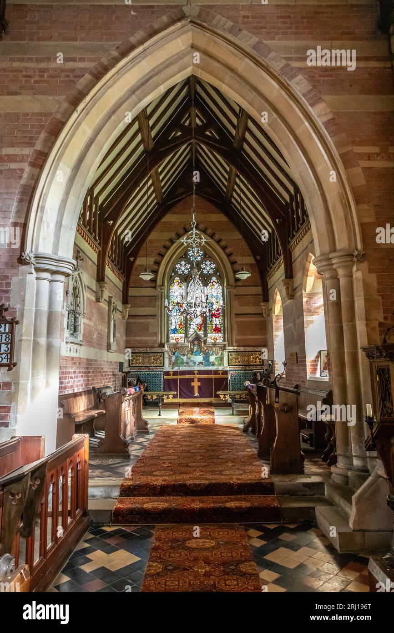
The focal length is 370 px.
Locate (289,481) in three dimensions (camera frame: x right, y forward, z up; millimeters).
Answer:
(1026, 4172, -1831)

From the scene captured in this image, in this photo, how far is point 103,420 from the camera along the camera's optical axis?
763cm

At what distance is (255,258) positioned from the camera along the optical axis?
12938 millimetres

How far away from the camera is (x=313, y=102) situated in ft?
15.6

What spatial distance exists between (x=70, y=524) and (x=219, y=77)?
18.8ft

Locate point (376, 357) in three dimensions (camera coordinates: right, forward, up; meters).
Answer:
(1.61, 3.36, -0.37)

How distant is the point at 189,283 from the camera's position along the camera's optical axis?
12633 mm

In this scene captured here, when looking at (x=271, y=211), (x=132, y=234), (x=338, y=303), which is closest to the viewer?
(x=338, y=303)

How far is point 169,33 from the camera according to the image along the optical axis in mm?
5008

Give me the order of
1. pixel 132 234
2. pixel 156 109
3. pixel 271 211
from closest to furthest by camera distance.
pixel 156 109 < pixel 271 211 < pixel 132 234

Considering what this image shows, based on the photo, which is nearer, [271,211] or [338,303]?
[338,303]

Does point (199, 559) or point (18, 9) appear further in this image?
point (18, 9)

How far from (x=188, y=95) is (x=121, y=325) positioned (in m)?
6.86

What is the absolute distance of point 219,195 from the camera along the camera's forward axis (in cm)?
1304

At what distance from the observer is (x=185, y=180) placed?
1285 cm

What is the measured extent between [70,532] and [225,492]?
1660mm

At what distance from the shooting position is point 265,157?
8.52 meters

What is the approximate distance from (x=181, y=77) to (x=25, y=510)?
5804mm

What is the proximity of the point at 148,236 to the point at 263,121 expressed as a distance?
8058mm

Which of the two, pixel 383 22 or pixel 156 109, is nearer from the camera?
pixel 383 22

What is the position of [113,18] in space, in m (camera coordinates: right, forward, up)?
(-1.12, 5.05, 4.01)

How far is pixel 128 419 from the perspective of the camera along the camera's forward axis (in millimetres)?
6832

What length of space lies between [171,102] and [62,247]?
5.69 m
